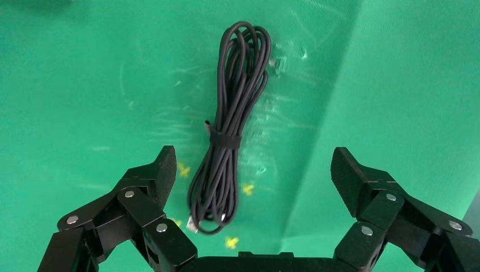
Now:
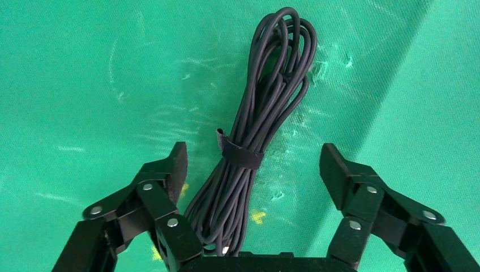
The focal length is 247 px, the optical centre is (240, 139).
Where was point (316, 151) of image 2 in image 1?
[287, 131]
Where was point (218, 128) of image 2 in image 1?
[206, 120]
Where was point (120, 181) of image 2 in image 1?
hidden
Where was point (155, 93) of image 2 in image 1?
[155, 98]
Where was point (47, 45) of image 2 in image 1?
[75, 72]
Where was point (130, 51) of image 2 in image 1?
[133, 69]
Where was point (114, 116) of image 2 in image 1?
[127, 120]
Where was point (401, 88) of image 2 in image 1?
[351, 70]
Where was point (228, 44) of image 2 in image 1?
[206, 54]
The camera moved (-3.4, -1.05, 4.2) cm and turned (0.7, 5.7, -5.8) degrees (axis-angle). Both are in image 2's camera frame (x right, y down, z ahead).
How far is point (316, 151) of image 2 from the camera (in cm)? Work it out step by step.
Same point in image 1: (287, 131)
Lens distortion: small
With the camera's turn undone = (287, 131) rotated by (-0.7, -5.7, 5.8) degrees = (262, 138)
Disparity in x = 262 − 316 = -54 px
Pixels from centre = 262 − 240 = 22 px
Depth = (focal length × move right − pixels from centre × move ahead) / disparity = (247 × (-3.4) − 22 × 4.2) / (-54) = (-839.8 − 92.4) / (-54) = -932.2 / (-54) = 17.3 cm
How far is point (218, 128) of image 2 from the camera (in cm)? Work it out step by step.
Same point in image 1: (206, 120)
Lens distortion: small
With the camera's turn undone = (206, 120) rotated by (-0.7, -5.7, 5.8) degrees = (183, 118)
Disparity in x = 183 − 218 = -35 px
Pixels from centre = 183 − 240 = -57 px
Depth = (focal length × move right − pixels from centre × move ahead) / disparity = (247 × (-3.4) − (-57) × 4.2) / (-35) = (-839.8 − (-239.4)) / (-35) = -600.4 / (-35) = 17.2 cm
